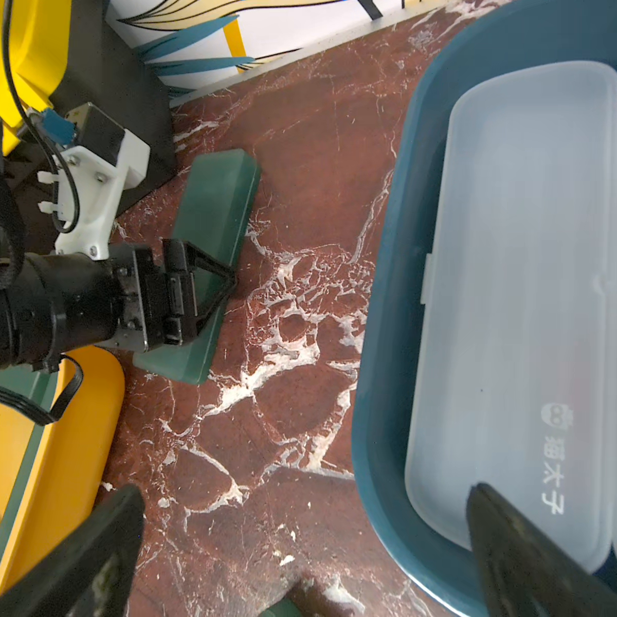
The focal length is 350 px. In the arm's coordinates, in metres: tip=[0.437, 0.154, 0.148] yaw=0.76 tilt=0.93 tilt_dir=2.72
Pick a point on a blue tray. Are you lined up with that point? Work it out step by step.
Blue tray: pixel (531, 33)
Spot straight below the gripper: (367, 484)
Error right in the picture ~ 0.096 m
Error up in the picture ~ 0.191 m
Picture right, in the arm's axes = (cos(yaw), sin(yaw)) = (cos(0.76), sin(0.76)) = (0.725, 0.689)
Picture up, in the arm's axes = (-sin(yaw), cos(yaw)) = (-0.689, 0.725)
Move = error right * picture right + error up * picture up = 0.096 * (0.725, 0.689) + 0.191 * (-0.689, 0.725) = (-0.062, 0.205) m
New position = tip + move = (0.437, 0.154) + (-0.062, 0.205) = (0.375, 0.359) m
Length of the move = sqrt((-0.062)**2 + 0.205**2) = 0.214 m
Lined up (within 0.02 m)? 0.214 >= 0.02, so no
